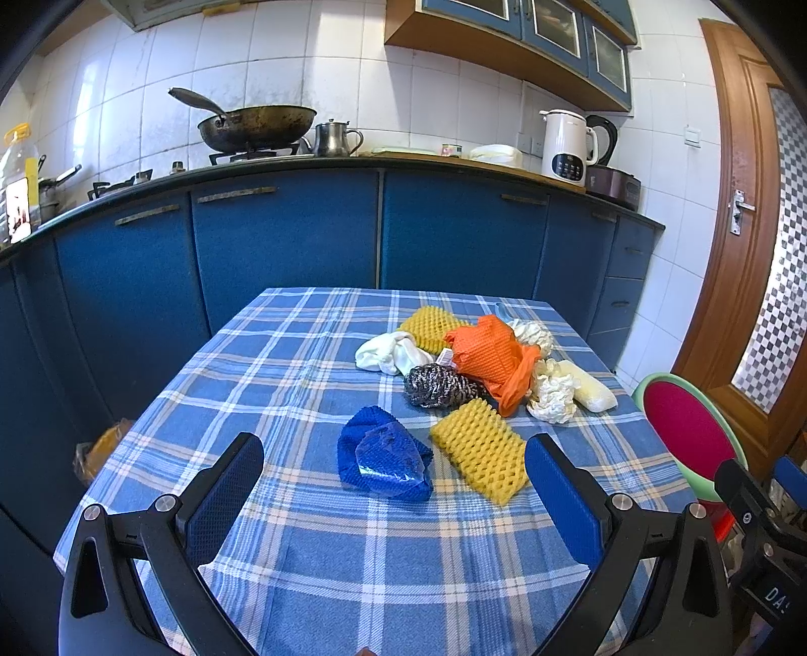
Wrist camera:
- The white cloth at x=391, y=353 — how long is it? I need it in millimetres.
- 62 millimeters
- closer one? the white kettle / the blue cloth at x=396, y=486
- the blue cloth
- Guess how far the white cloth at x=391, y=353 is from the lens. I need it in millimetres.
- 320 millimeters
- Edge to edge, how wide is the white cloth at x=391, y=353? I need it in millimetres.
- 43 millimeters
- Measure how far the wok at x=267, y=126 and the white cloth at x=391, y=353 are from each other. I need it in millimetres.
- 635 millimeters
